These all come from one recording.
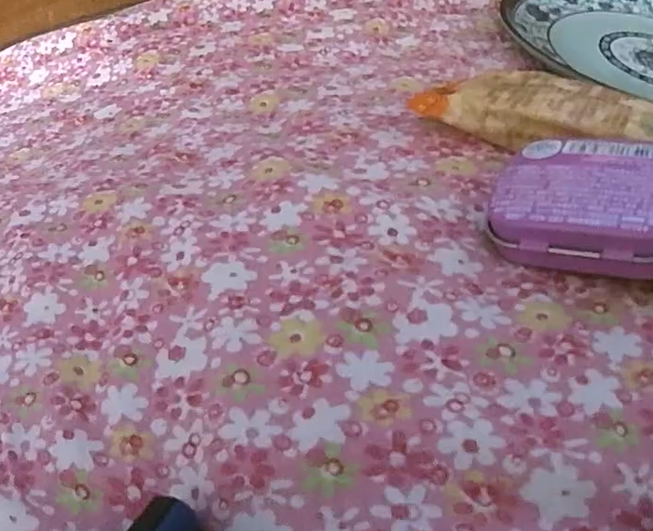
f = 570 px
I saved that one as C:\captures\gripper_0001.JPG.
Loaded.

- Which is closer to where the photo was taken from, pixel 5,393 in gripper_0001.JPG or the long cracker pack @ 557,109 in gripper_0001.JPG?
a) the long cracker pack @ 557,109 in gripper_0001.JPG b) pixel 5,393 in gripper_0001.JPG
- b
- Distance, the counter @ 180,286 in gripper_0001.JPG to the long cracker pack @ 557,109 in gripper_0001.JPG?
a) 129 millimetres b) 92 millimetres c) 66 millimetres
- a
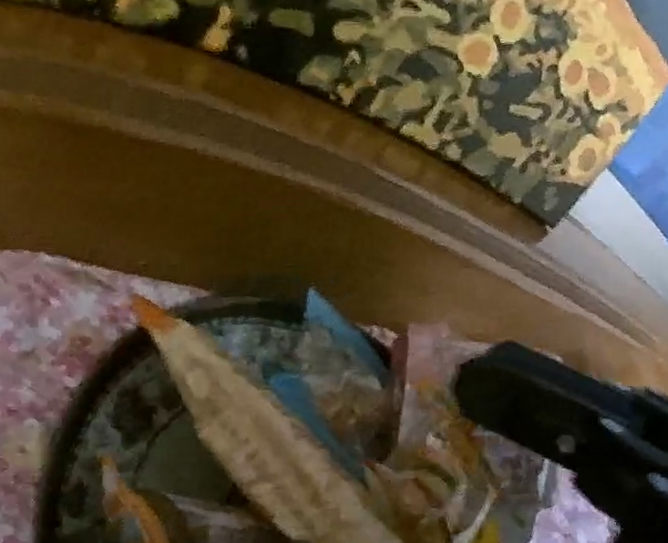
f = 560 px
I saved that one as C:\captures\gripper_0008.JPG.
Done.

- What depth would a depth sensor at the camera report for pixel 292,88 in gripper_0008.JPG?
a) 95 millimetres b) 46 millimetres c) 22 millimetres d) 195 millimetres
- d
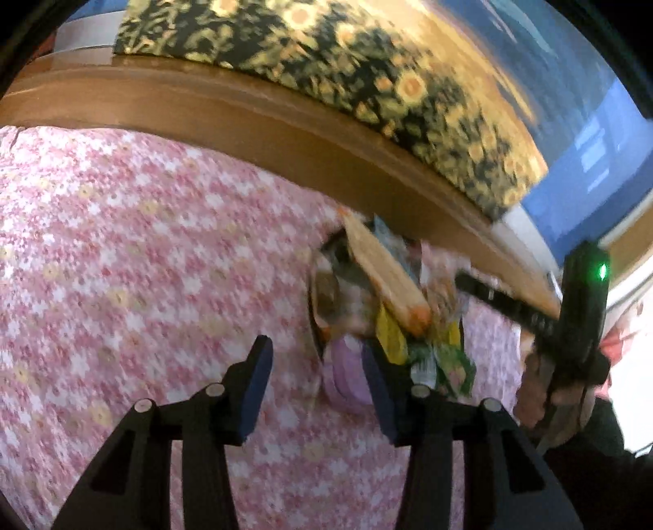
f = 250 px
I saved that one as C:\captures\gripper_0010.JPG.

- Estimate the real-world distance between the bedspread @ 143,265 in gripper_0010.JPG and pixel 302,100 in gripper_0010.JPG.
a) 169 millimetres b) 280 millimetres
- a
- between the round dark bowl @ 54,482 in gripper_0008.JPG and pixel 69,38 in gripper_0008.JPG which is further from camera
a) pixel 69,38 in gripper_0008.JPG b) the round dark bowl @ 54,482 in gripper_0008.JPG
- a
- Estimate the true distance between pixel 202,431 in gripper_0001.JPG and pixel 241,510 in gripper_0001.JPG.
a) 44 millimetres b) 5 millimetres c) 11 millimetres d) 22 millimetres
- d
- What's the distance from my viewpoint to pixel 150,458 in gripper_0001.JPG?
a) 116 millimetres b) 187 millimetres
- a
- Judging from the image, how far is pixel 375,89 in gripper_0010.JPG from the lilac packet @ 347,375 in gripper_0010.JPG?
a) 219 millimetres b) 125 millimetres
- a
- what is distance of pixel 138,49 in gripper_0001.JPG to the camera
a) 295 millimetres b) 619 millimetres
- a
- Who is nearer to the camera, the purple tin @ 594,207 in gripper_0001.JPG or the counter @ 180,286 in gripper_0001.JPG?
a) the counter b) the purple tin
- b
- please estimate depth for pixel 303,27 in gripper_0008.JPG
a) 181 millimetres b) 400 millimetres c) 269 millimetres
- a
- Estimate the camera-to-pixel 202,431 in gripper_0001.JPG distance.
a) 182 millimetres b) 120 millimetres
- b
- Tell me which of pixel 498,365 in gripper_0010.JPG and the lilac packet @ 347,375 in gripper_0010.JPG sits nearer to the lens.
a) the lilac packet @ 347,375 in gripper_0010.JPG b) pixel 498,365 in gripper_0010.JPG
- a
